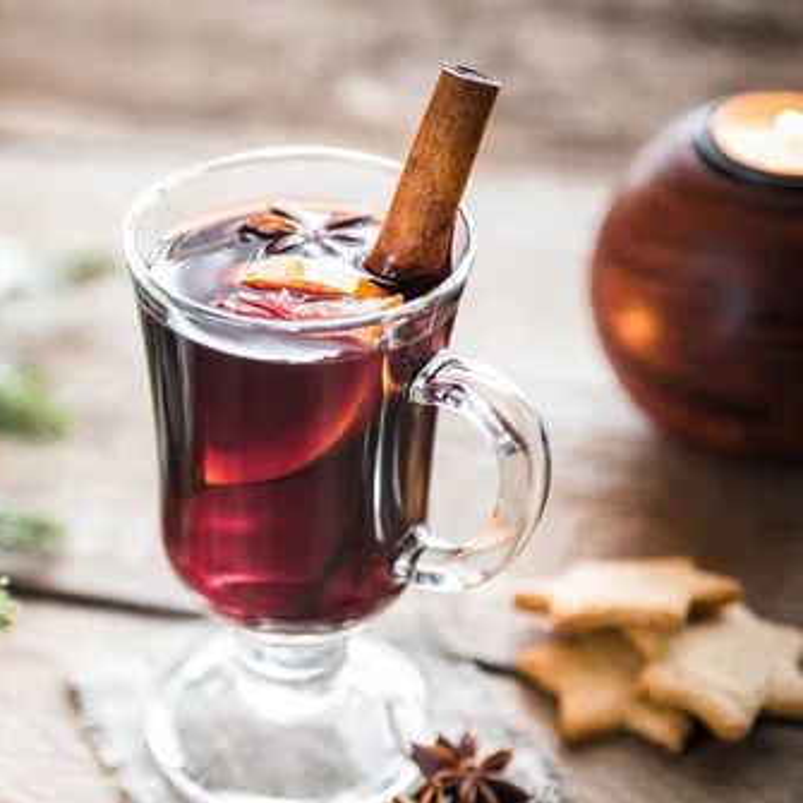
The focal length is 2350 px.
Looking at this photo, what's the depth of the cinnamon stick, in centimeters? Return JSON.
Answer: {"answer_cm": 49.8}
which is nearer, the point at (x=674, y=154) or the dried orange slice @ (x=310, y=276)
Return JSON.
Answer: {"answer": "dried orange slice @ (x=310, y=276)"}
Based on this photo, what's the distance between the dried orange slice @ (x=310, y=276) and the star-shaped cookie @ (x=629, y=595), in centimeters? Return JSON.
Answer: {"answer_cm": 12.8}
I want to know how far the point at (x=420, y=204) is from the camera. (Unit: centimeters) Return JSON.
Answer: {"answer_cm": 50.0}
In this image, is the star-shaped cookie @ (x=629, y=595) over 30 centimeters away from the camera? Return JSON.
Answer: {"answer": true}
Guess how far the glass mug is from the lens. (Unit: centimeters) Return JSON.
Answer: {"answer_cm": 51.4}
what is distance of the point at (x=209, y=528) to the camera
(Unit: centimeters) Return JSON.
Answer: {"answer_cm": 52.8}
